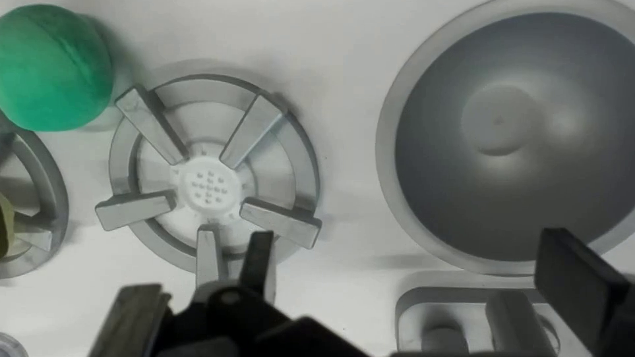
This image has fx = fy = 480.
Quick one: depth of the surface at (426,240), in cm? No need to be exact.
30 centimetres
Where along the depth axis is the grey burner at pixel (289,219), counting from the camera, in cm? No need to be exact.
30 centimetres
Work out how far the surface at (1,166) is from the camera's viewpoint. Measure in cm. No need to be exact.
33 centimetres
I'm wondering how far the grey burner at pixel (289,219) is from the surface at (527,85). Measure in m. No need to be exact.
0.16 metres
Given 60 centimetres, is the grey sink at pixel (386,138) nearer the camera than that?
Yes
